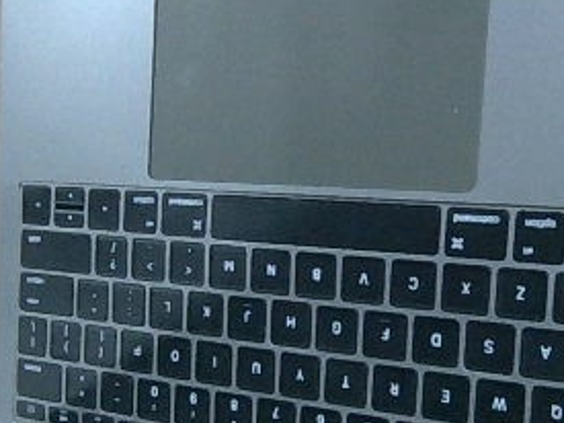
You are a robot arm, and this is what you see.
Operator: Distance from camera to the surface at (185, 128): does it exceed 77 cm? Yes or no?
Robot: No.
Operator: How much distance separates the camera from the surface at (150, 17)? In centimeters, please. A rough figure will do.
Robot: Somewhere near 38 cm.
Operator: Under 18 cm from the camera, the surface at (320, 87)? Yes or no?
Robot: No.
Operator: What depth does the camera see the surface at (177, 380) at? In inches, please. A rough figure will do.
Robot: 15 in from the camera.
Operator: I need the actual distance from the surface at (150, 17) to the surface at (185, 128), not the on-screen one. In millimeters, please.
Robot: It's about 47 mm.
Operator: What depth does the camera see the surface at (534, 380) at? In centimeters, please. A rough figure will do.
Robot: I'd say 30 cm.
